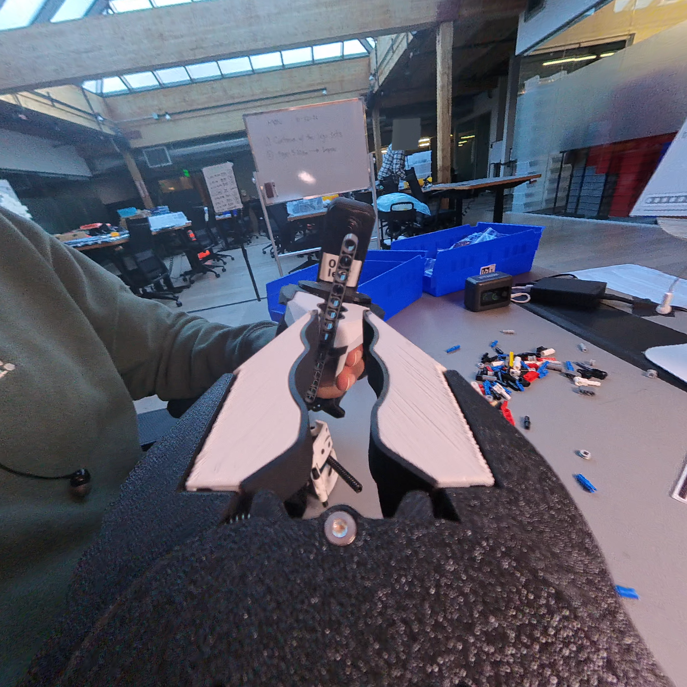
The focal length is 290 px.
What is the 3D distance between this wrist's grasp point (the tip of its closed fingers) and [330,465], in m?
0.162

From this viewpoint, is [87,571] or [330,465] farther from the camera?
[330,465]

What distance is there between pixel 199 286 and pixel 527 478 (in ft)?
15.261

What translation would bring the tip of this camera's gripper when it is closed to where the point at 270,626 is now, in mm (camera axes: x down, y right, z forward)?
(55, -10, -112)

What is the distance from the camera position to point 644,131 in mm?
3393

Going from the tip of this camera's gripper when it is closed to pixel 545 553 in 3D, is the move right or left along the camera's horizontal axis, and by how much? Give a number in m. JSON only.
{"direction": "right", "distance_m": 0.036}

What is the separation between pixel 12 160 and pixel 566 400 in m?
7.390

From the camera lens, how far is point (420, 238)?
784 mm

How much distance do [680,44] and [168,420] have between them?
549.3cm

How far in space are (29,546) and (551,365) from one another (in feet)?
1.693

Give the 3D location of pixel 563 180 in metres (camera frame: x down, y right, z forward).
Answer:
(-2.608, 3.526, 4.623)

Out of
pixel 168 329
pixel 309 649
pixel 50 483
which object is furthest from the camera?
pixel 168 329

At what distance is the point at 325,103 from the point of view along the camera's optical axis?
213.2 centimetres

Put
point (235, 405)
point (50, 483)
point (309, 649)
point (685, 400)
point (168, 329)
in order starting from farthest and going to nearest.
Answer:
point (168, 329), point (685, 400), point (50, 483), point (235, 405), point (309, 649)

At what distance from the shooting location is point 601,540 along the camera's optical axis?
20.5 cm

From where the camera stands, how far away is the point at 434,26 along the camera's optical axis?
13.507 ft

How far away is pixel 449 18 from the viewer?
4.002 m

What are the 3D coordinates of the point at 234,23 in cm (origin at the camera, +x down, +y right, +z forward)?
(-409.5, -139.1, 369.2)

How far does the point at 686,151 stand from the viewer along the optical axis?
31.6 centimetres

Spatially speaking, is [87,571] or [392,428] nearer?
[87,571]

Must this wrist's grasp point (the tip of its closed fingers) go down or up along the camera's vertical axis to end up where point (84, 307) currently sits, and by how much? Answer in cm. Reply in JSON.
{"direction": "up", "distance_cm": 2.5}

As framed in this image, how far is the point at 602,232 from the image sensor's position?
11.484 feet

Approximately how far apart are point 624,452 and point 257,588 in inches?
13.70

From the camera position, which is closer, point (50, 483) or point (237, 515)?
point (237, 515)

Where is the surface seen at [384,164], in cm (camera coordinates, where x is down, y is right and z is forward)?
(-239.4, 54.9, 386.1)

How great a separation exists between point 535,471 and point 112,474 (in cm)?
33.5

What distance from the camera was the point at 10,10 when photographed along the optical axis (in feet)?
11.878
